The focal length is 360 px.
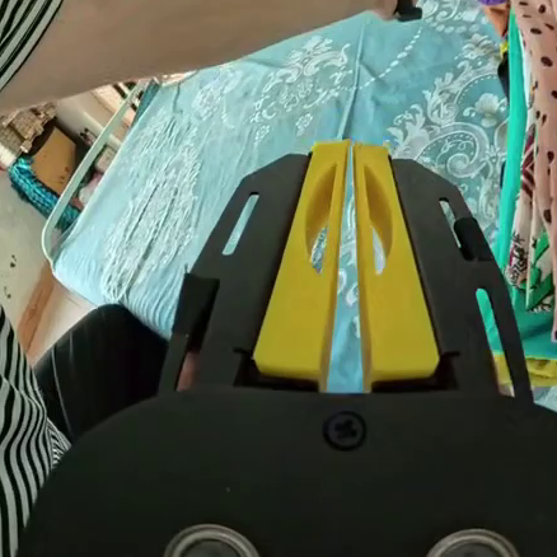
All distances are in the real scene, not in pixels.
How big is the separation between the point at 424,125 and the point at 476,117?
3.21 inches

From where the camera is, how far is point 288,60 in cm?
80.6

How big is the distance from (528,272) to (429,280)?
0.152 metres

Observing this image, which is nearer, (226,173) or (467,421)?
(467,421)

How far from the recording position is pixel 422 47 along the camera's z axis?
516 mm

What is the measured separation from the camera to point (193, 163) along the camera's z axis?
2.924ft

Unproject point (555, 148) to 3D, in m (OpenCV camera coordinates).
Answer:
(0.155, -0.063, 0.151)

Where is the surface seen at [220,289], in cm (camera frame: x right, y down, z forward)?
(-1.3, 0.3, 8.0)

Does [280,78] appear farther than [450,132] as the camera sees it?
Yes

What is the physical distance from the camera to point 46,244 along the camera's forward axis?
4.751ft

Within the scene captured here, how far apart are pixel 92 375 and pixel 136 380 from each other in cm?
9.1

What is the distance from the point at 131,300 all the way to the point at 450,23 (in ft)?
2.985

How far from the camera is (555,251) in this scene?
146 mm

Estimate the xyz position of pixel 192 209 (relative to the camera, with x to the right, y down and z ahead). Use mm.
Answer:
(-197, -148, 799)

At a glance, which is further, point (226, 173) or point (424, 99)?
point (226, 173)

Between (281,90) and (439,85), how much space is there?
0.421 metres

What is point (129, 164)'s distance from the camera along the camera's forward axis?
1277 mm

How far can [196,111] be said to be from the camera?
1058mm

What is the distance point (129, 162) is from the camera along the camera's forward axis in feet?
4.247

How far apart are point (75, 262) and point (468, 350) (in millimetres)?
1353

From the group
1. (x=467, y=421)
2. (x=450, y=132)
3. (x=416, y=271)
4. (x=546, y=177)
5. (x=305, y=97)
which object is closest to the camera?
(x=467, y=421)

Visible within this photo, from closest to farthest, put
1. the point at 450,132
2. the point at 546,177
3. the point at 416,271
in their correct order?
the point at 416,271, the point at 546,177, the point at 450,132

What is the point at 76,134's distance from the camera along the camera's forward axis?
266.3cm
